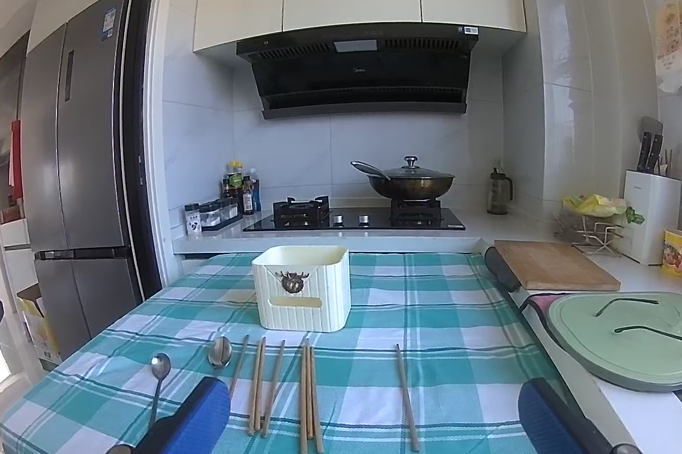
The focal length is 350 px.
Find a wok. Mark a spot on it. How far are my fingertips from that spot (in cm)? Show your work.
Where the fingertips would meet: pixel (375, 371), depth ≈ 12.9 cm
Wok: pixel (408, 183), depth ≈ 114.7 cm
Ahead = object depth − fingertip depth = 114.7 − 12.9 = 101.8 cm
Right of the fingertips ≈ 11.9 cm
Down from the fingertips ≈ -34.6 cm
Total distance = √(ahead² + right² + down²) = √(101.8² + 11.9² + (-34.6)²) = 108.2 cm
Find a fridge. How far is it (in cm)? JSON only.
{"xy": [85, 262], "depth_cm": 109.0}
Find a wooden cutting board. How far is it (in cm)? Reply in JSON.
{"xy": [542, 265], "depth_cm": 69.2}
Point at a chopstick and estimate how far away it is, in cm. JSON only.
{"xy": [414, 442], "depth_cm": 35.8}
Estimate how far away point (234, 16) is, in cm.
98.4
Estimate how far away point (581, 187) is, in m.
1.00
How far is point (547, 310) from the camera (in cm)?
50.1
